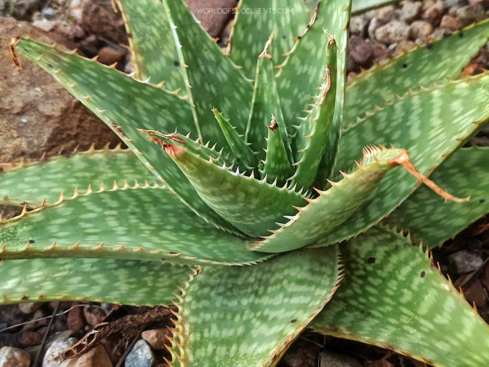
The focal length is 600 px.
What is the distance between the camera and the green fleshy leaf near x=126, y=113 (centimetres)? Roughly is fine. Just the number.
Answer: 43
